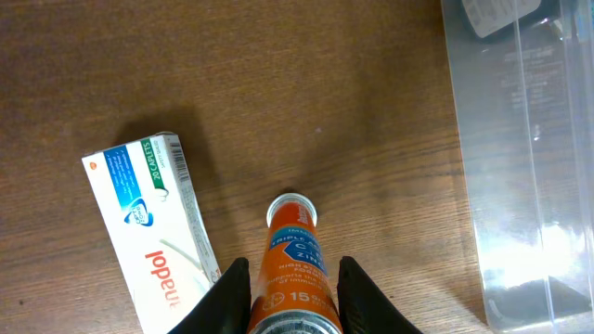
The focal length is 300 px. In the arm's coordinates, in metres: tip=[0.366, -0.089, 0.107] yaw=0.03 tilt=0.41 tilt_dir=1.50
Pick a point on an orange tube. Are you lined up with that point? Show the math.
Orange tube: at (293, 306)
Where the gripper would land: (294, 274)
Offset right in the image ≈ -0.001 m
Offset up in the image ≈ 0.000 m
Image right, in the arm's axes = (cos(yaw), sin(yaw)) = (cos(0.03), sin(0.03)) = (1.000, 0.030)
Image up, in the arm's axes = (-sin(yaw), cos(yaw)) = (-0.030, 1.000)
Move = offset right × image right + offset up × image up = -0.001 × (1.000, 0.030) + 0.000 × (-0.030, 1.000) = (-0.001, 0.000) m
Target = tip + move = (0.366, -0.089) + (-0.001, 0.000) = (0.365, -0.089) m
Distance to move = √((-0.001)² + 0.000²) = 0.001 m
Lined up (within 0.02 m)? 0.001 < 0.02, so yes
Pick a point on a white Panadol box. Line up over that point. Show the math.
White Panadol box: at (136, 172)
Where the gripper would land: (294, 274)
Offset right in the image ≈ -0.091 m
Offset up in the image ≈ 0.027 m
Image right, in the arm's axes = (cos(yaw), sin(yaw)) = (cos(0.03), sin(0.03)) = (1.000, 0.030)
Image up, in the arm's axes = (-sin(yaw), cos(yaw)) = (-0.030, 1.000)
Move = offset right × image right + offset up × image up = -0.091 × (1.000, 0.030) + 0.027 × (-0.030, 1.000) = (-0.092, 0.024) m
Target = tip + move = (0.366, -0.089) + (-0.092, 0.024) = (0.274, -0.065) m
Distance to move = √((-0.092)² + 0.024²) = 0.095 m
Lined up already (within 0.02 m)? 0.095 ≥ 0.02, so no
